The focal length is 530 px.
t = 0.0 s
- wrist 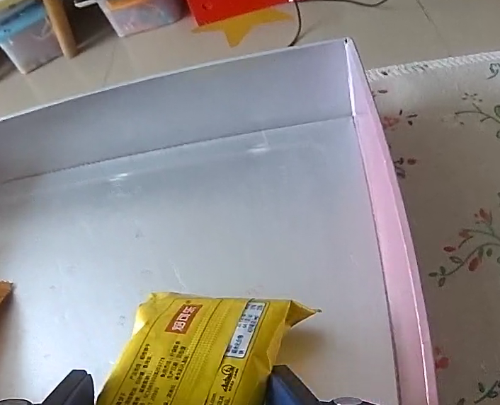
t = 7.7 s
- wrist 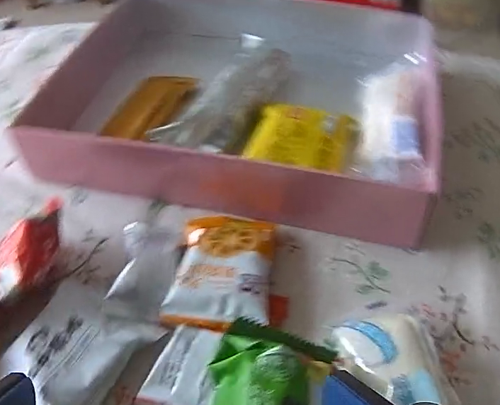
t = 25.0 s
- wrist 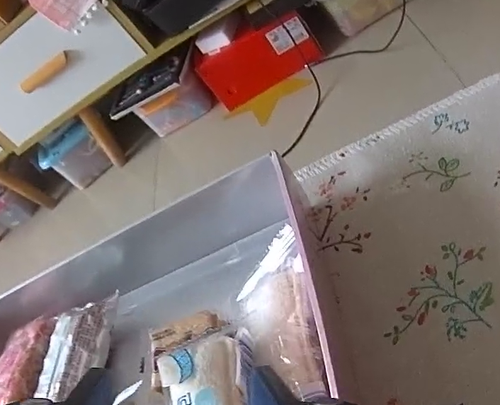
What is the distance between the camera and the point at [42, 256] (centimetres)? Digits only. 106
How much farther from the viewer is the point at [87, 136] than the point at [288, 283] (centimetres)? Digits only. 83
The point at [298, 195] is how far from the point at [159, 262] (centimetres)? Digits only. 9
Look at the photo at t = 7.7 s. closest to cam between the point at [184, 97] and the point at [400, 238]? point at [400, 238]
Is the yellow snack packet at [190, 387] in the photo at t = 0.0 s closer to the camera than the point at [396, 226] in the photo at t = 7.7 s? yep
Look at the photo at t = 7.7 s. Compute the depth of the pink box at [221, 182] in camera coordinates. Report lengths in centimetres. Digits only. 27
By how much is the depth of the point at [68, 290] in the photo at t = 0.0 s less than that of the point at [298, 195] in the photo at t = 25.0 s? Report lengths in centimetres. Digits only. 4
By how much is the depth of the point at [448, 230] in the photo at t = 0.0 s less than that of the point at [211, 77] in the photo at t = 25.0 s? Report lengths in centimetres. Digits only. 76
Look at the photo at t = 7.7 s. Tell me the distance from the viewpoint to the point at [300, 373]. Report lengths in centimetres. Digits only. 18
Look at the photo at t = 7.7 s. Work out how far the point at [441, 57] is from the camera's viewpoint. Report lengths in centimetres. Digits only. 40
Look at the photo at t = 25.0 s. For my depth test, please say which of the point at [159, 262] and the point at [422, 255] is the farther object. point at [159, 262]
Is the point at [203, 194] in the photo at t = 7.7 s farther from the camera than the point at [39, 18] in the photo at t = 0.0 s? nope
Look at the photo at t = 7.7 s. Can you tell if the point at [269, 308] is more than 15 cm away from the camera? yep
